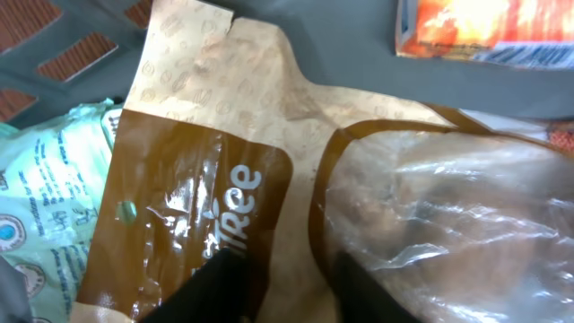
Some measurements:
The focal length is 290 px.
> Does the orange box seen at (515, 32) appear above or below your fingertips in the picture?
Above.
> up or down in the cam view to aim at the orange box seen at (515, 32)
up
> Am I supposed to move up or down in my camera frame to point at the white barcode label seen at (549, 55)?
up
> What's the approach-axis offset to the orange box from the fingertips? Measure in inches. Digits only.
1.3
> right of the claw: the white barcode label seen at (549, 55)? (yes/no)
Yes.
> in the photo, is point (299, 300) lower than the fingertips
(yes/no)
Yes.
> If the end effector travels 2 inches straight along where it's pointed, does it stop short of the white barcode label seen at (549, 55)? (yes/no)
No.
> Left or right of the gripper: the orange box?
right
